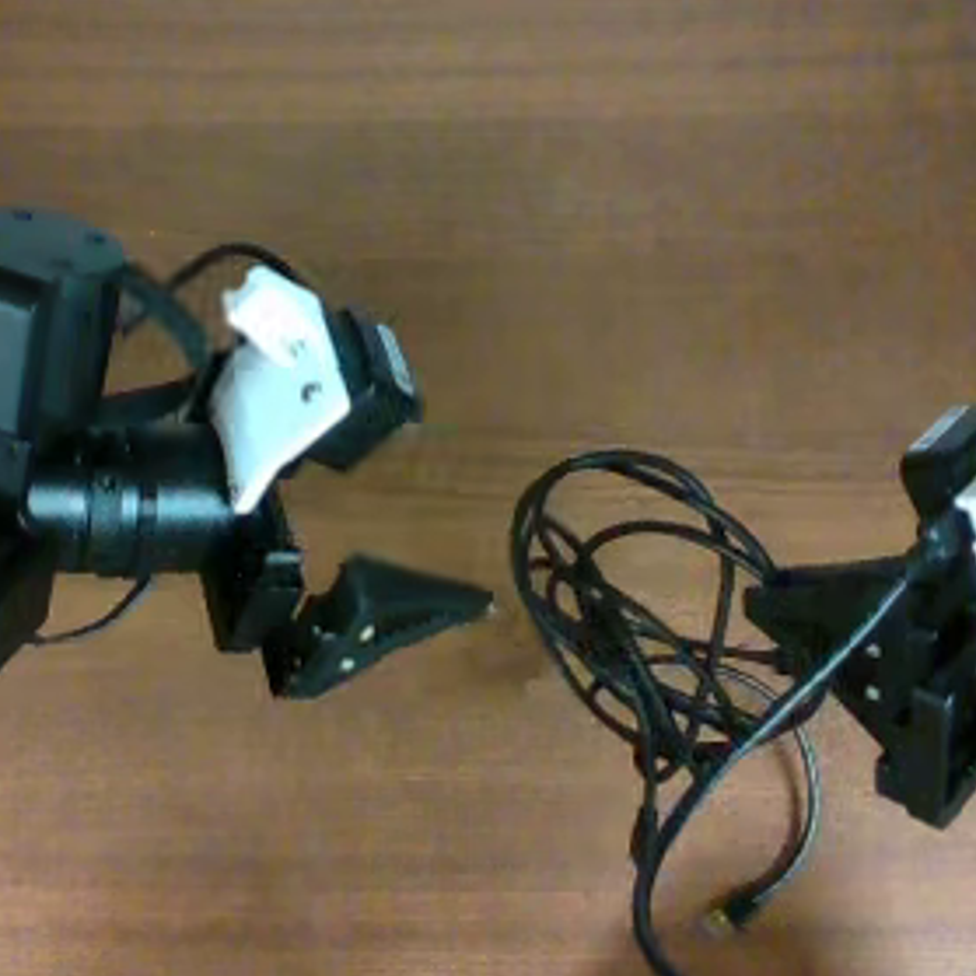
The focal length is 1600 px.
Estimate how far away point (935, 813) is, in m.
0.548
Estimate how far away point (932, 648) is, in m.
0.553
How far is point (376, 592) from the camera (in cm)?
55.1
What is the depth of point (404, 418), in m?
0.665
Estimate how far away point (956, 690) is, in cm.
52.2
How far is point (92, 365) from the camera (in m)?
0.528
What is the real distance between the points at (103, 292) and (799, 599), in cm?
28.6
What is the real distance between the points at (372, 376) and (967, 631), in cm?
24.2
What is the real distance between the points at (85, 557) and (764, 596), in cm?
26.1
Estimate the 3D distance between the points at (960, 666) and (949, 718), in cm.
1.9
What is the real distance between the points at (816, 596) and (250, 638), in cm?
21.1
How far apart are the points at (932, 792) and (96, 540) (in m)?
0.299
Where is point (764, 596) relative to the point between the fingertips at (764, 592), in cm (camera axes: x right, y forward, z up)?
-0.2, -0.6, -0.1
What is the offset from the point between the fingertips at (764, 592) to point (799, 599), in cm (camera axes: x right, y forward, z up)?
0.7, -2.3, 0.0
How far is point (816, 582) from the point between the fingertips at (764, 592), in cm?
2.9
